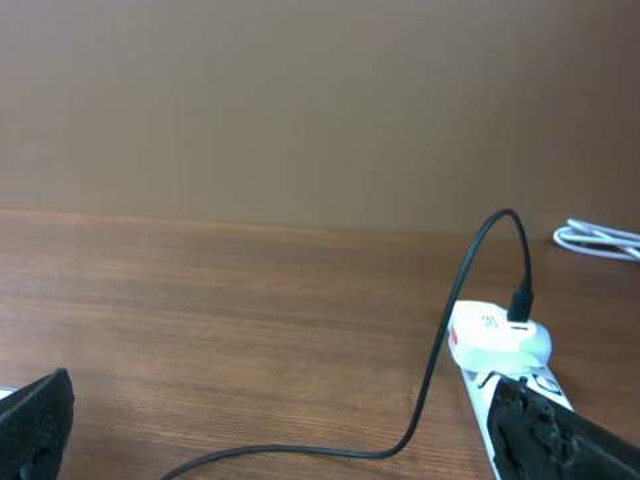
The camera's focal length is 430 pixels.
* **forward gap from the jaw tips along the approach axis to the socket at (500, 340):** 7.5 inches
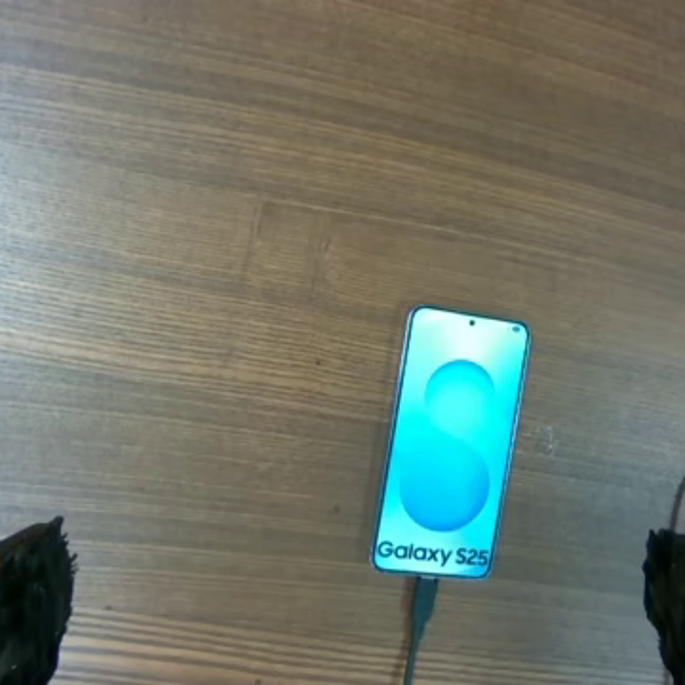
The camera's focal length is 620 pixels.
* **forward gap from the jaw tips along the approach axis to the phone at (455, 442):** 8.3 inches
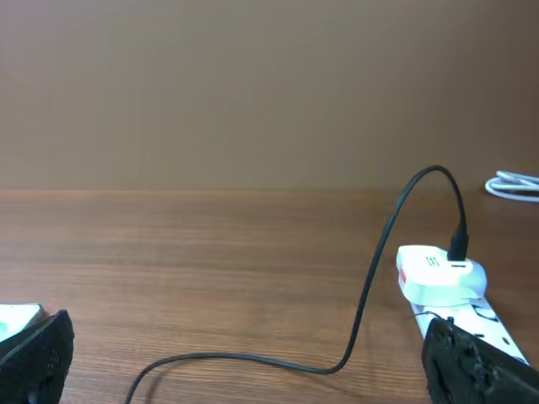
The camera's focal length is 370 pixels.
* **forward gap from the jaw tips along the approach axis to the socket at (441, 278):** 7.5 inches
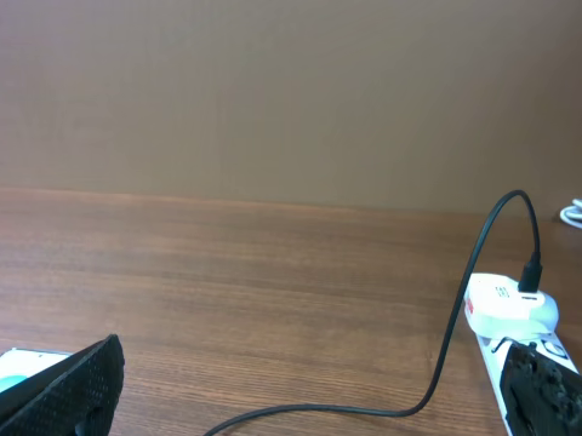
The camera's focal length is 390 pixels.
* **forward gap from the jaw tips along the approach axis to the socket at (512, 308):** 7.6 inches
